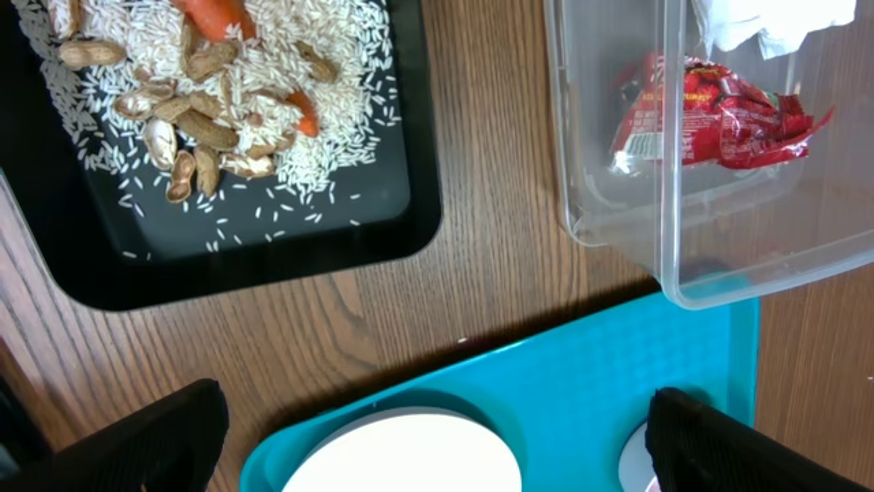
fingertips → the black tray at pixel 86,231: 23 centimeters
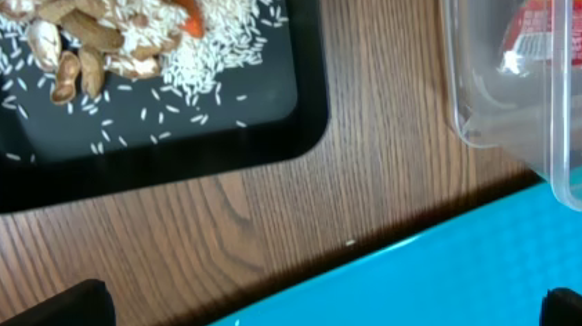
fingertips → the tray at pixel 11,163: 23 centimeters
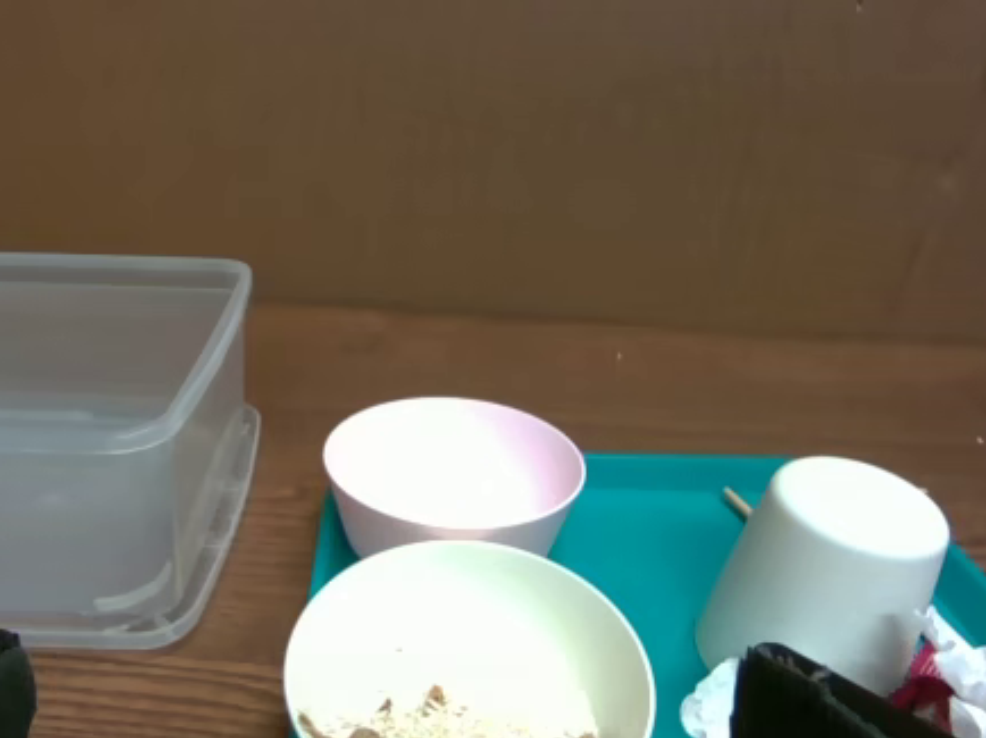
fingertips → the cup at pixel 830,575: 22 centimeters
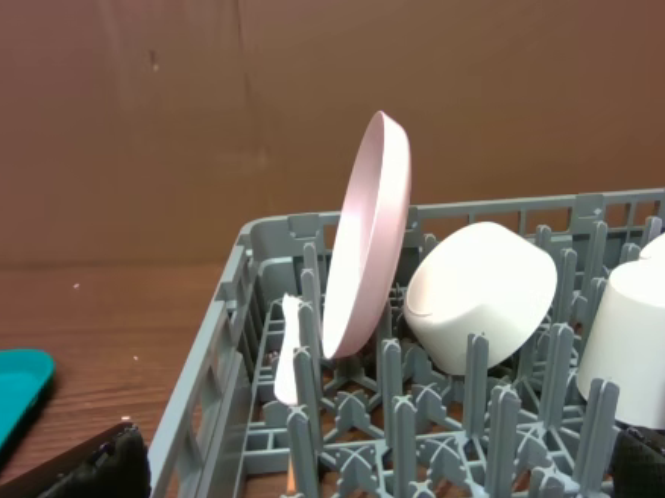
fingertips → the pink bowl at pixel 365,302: 19 centimeters
